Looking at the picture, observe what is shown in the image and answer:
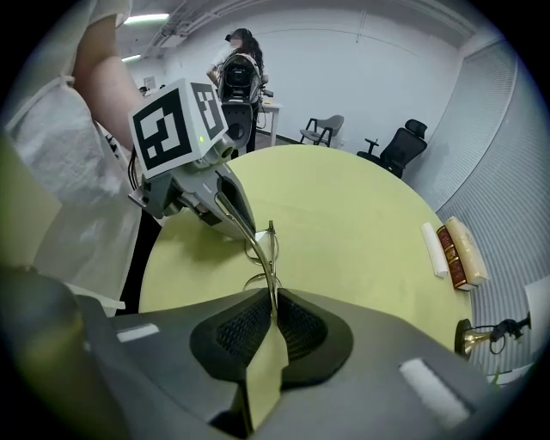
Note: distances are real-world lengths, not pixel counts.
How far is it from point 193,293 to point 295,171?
0.35m

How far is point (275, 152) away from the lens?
0.41 meters

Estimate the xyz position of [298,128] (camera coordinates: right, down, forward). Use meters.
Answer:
(0.430, -1.733, 2.093)

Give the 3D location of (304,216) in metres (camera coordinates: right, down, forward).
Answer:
(0.056, -0.008, 0.246)

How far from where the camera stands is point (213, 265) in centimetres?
17.1

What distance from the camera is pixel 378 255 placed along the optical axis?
210 millimetres

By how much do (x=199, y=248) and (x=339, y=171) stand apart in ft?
1.44

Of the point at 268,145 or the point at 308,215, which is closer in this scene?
the point at 308,215

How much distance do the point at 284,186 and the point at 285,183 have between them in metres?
0.01

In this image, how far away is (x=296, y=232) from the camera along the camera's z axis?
222 mm

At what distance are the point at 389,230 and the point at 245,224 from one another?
330 millimetres

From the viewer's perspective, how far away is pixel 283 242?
8.15 inches

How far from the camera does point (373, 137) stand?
4.807ft

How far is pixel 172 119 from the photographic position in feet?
0.20

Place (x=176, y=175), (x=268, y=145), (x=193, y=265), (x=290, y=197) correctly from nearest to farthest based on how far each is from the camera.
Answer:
1. (x=176, y=175)
2. (x=193, y=265)
3. (x=290, y=197)
4. (x=268, y=145)

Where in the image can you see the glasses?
(267, 258)

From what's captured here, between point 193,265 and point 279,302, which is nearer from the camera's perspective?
point 279,302

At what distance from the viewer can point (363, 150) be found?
1.69m
